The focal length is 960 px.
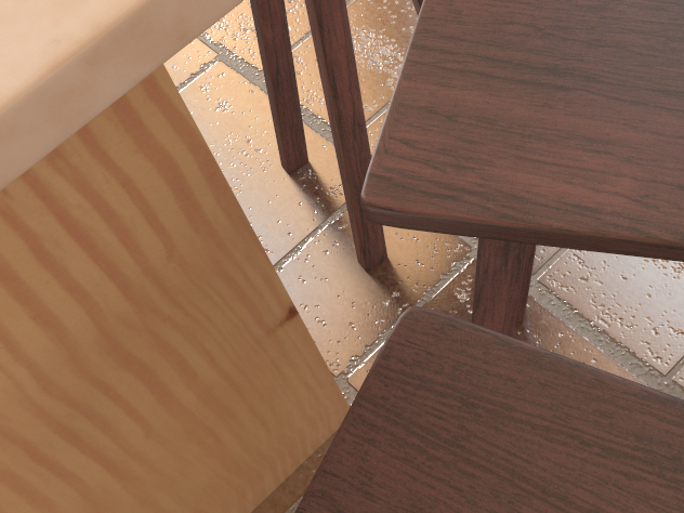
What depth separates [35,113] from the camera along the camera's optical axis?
1.47 ft

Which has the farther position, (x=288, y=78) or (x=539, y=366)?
(x=288, y=78)

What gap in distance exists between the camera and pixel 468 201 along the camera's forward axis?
841 millimetres

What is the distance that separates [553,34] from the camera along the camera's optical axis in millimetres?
921

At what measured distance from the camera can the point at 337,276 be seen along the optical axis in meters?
1.85

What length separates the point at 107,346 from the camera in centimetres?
114

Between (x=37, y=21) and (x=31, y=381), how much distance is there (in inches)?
27.5

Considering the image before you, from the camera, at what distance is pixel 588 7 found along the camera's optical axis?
3.05 feet

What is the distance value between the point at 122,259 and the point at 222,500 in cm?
62

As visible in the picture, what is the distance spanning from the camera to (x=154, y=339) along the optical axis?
1187 millimetres

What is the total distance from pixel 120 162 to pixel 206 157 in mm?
110

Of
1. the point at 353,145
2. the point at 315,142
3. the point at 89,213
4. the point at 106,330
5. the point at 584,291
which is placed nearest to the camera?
the point at 89,213

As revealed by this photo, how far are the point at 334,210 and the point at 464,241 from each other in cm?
28

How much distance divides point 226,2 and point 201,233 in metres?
0.66

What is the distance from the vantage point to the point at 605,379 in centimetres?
73

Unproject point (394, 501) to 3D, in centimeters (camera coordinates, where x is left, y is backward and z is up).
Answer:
(-4, -71, -18)

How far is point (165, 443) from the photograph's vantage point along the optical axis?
134cm

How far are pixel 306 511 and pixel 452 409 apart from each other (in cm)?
14

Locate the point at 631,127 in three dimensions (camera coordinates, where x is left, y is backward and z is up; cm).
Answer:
(-26, -85, 11)

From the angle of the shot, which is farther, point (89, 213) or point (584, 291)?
point (584, 291)

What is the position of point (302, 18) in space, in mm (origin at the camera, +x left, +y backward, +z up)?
(91, -2243, 552)

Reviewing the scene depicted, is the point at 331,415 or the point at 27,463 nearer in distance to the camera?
the point at 27,463

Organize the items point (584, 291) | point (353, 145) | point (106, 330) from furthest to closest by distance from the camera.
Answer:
point (584, 291) → point (353, 145) → point (106, 330)
